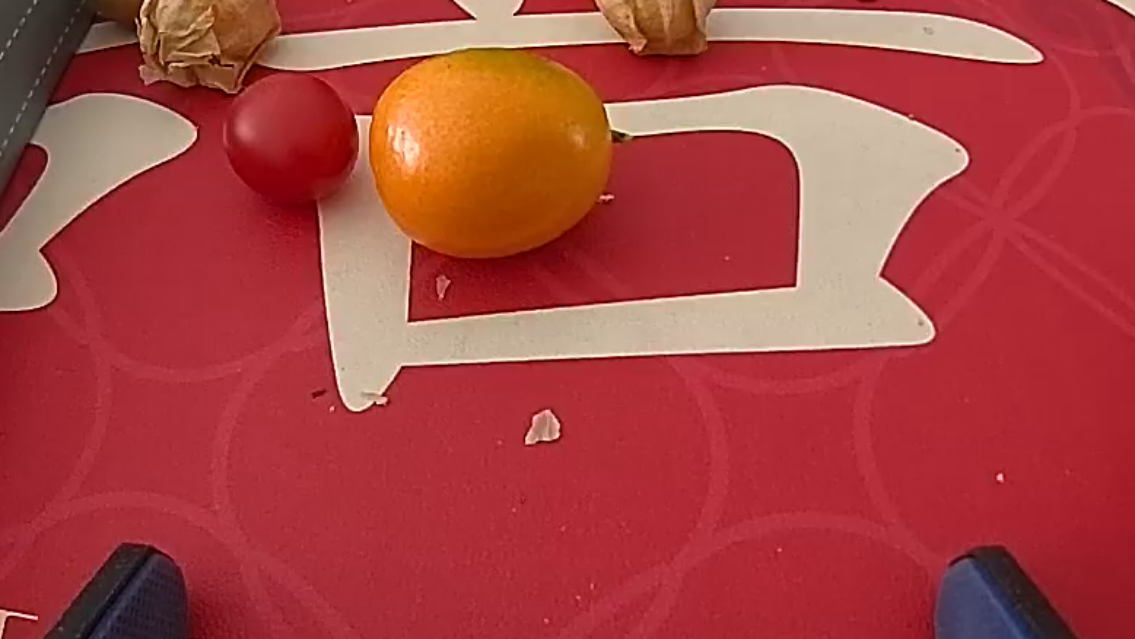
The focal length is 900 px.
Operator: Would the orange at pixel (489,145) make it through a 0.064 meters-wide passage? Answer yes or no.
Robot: Yes
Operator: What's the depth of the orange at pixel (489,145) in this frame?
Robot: 0.127 meters or so.
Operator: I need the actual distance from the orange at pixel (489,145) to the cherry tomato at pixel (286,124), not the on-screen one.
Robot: I'd say 0.040 meters.
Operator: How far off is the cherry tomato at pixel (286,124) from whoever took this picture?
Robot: Maybe 0.144 meters.
